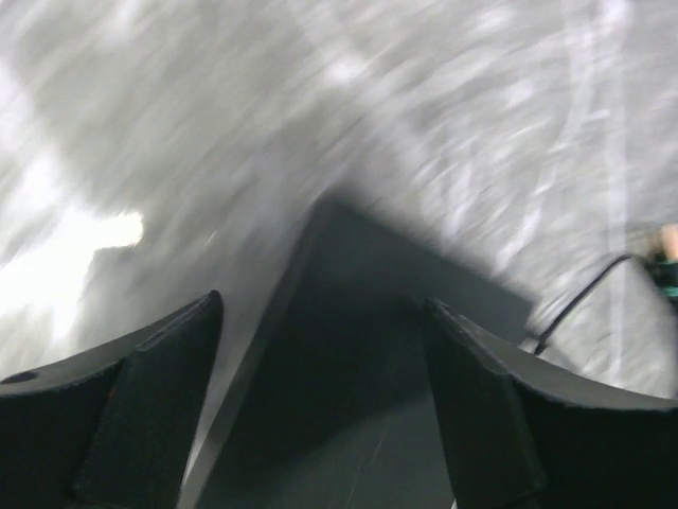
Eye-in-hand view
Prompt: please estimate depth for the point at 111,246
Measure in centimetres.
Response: Its depth is about 14.1 centimetres.

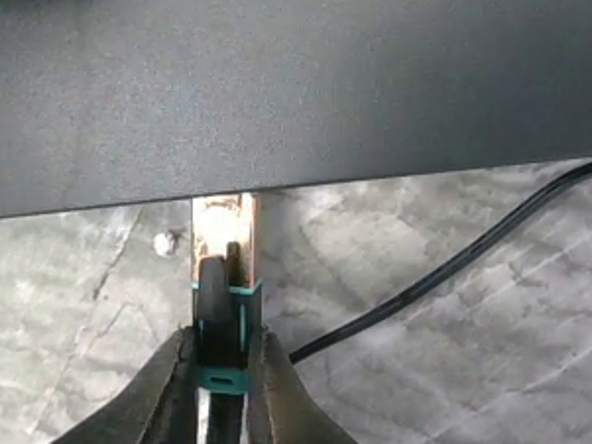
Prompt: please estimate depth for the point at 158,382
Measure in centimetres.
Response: Its depth is about 11.0 centimetres.

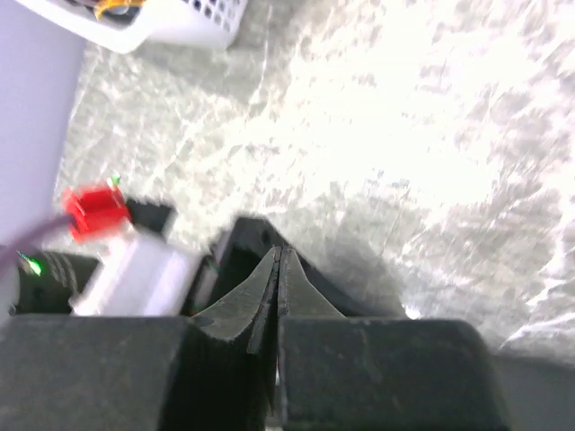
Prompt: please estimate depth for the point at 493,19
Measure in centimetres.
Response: Its depth is about 20.7 centimetres.

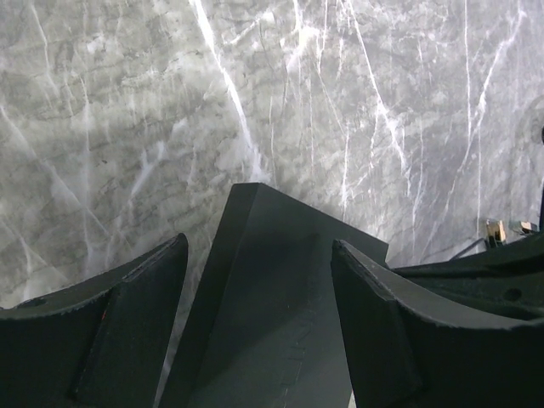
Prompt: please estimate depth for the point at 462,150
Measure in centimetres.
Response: Its depth is about 29.6 centimetres.

